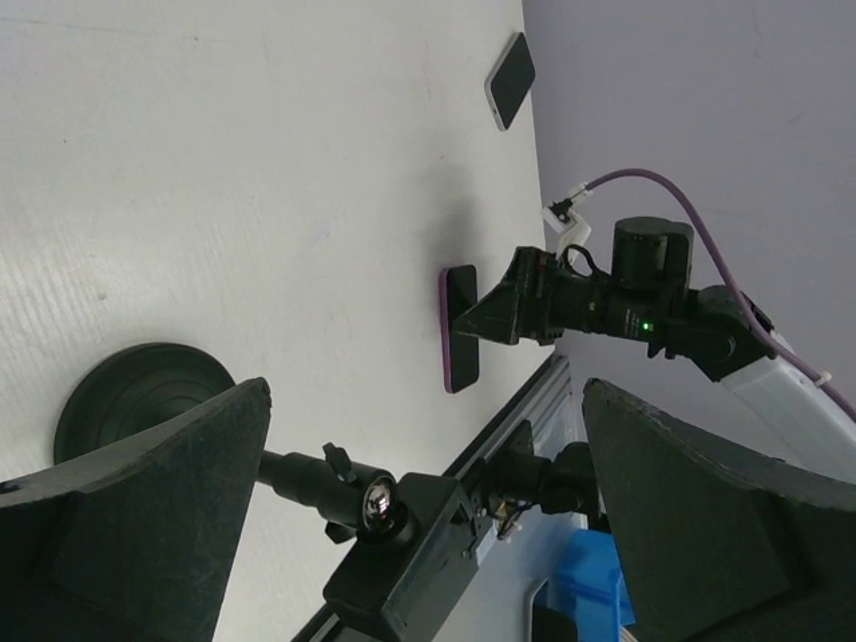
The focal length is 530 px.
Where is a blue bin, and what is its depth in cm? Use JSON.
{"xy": [586, 587], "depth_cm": 91.0}
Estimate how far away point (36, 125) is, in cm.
26.2
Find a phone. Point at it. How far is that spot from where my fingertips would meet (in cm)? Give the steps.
Where the fingertips would meet: pixel (424, 390), depth: about 14.9 cm
Phone: pixel (459, 286), depth: about 61.2 cm
Ahead = object depth - fingertip depth = 61.2 - 14.9 = 46.3 cm
Right of the fingertips: about 3.5 cm
Down from the fingertips: about -6.7 cm
Distance = sqrt(ahead^2 + right^2 + down^2) = sqrt(46.3^2 + 3.5^2 + (-6.7)^2) = 46.9 cm
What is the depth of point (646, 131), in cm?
76.7
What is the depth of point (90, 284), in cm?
28.5
